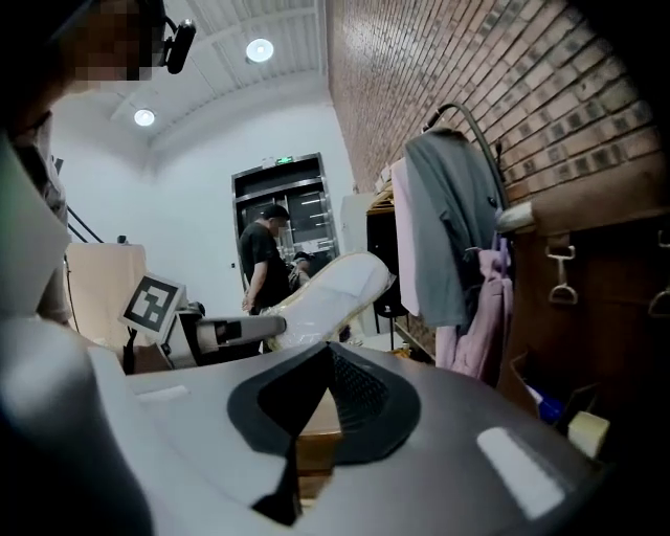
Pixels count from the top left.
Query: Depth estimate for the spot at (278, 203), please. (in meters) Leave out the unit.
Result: 2.985
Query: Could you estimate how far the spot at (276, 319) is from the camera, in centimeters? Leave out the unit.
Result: 18.9
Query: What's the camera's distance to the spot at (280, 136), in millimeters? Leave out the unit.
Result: 2737
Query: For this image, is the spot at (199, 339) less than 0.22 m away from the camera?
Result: yes
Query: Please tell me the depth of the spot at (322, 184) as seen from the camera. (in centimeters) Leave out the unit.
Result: 282.2
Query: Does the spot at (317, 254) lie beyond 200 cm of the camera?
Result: yes
